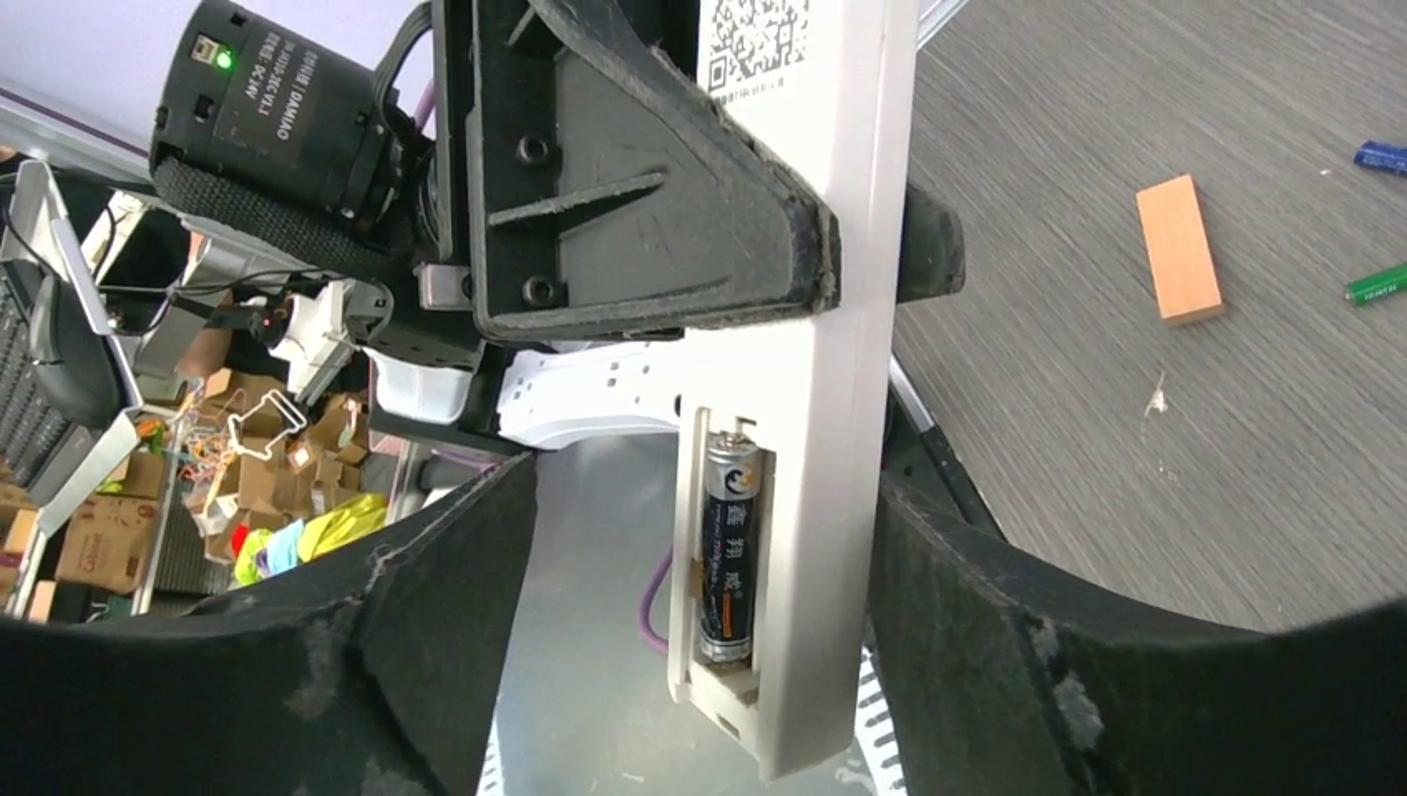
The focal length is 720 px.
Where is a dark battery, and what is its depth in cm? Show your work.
Position in the image: (735, 456)
Opposite edges: (726, 663), (734, 435)
Size in the image = sqrt((734 - 726)**2 + (663 - 435)**2) = 228 px
True size ~ 4.2 cm
Depth = focal length * true size / size in the image = 720 * 4.2 / 228 = 13.3 cm
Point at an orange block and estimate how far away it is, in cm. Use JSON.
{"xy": [1175, 232], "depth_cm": 35.7}
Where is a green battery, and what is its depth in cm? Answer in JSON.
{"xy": [1369, 289], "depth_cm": 30.3}
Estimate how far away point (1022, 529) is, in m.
0.378
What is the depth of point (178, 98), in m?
0.199
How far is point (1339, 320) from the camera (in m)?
0.313
